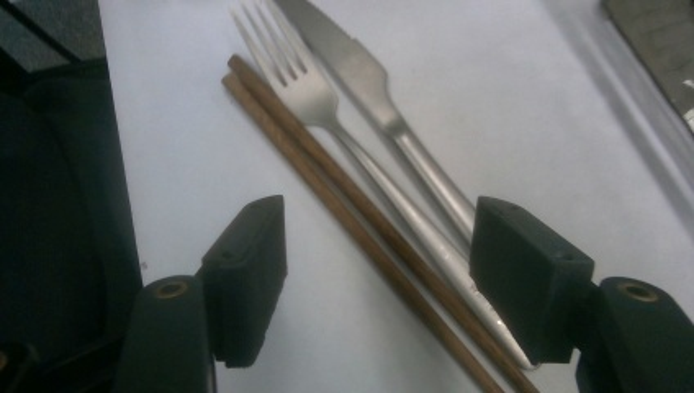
<question>Looking at this photo, what's the depth of the fork at (328, 112)?</question>
<answer>16.5 centimeters.</answer>
<question>Of the knife at (369, 90) and the surface at (100, 100), which sits deeper in the scene?</question>
<answer>The surface at (100, 100).</answer>
<question>The surface at (414, 279) vs the surface at (120, 197): is the first one nearer the camera?</question>
<answer>Yes.</answer>
